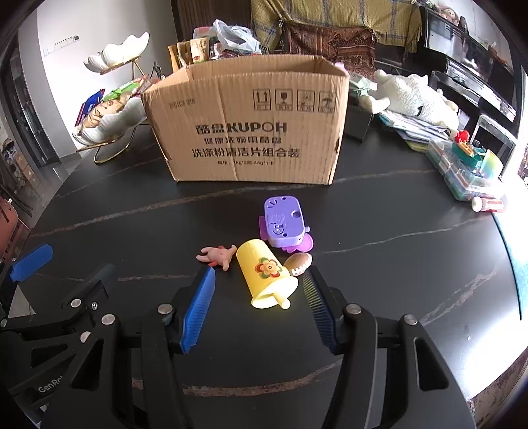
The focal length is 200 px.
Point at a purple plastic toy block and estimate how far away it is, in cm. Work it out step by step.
Position in the image: (284, 220)
Opposite edges: (265, 224), (303, 219)
Size in pixels = √((303 − 265)² + (224 − 219)²) = 38 px
Physical size ≈ 4.0 cm
Depth = focal length × physical size ÷ size in pixels = 200 × 4.0 ÷ 38 = 21.1 cm
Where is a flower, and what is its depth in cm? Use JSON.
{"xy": [264, 273], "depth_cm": 16.1}
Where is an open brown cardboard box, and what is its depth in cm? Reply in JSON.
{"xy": [250, 131], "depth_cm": 21.6}
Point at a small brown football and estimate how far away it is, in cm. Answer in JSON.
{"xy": [299, 262], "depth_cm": 18.6}
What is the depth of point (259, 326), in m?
0.166
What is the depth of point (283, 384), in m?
0.129
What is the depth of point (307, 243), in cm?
20.8
